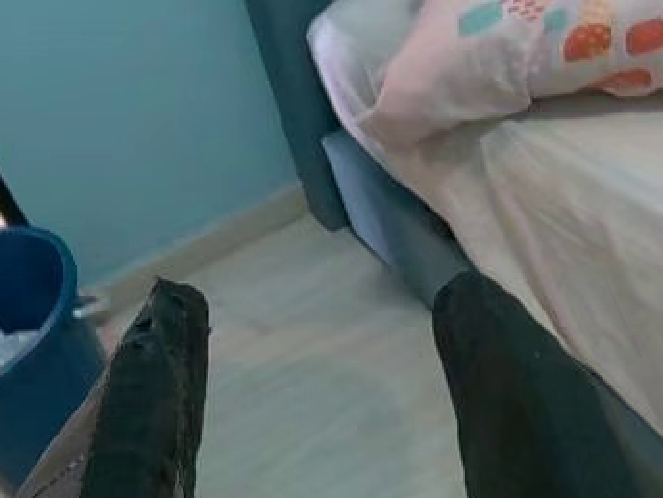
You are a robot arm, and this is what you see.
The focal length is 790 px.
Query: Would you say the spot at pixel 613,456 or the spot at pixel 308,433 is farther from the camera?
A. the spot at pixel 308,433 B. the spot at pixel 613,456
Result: A
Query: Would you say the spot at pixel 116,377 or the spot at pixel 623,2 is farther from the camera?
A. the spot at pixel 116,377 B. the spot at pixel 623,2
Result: B
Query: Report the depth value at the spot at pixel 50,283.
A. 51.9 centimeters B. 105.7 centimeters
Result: B
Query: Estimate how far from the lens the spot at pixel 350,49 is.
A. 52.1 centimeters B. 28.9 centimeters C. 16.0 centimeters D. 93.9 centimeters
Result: D
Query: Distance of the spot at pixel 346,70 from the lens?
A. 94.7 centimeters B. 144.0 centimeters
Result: A
